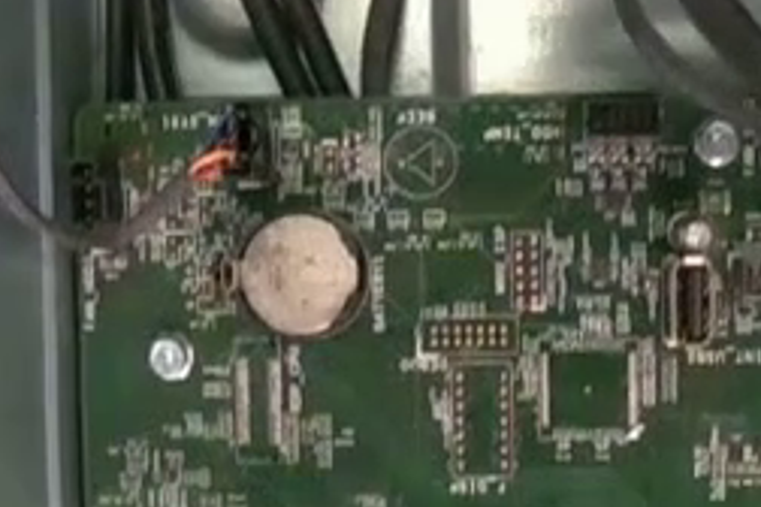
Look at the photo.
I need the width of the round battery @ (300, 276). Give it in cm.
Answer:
2.2 centimeters
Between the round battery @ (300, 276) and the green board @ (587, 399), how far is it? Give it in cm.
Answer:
5.3 centimeters
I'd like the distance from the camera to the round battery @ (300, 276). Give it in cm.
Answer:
20.1 centimeters
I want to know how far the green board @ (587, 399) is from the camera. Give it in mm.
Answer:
207 millimeters
